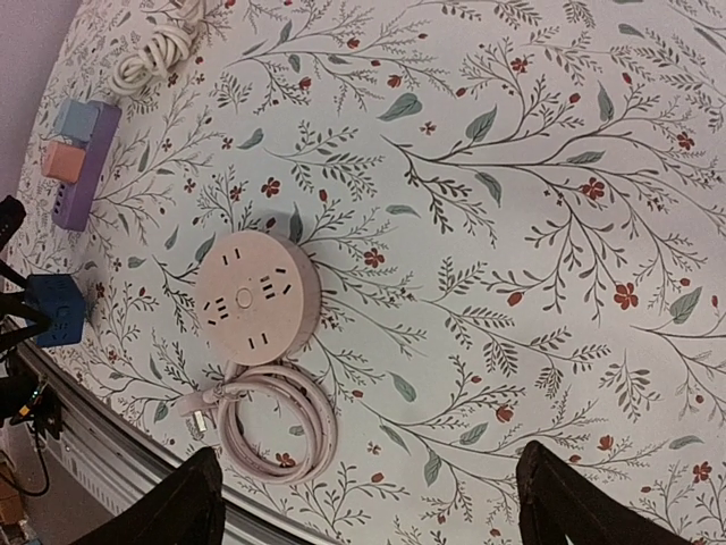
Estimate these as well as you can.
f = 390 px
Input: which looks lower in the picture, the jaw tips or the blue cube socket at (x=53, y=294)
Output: In the picture, the jaw tips appear lower than the blue cube socket at (x=53, y=294).
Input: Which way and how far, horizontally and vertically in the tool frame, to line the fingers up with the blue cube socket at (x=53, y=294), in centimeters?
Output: It's 34 centimeters to the left and 7 centimeters down.
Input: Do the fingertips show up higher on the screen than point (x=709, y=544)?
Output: Yes.
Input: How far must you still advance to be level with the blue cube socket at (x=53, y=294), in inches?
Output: Something like 9 inches.
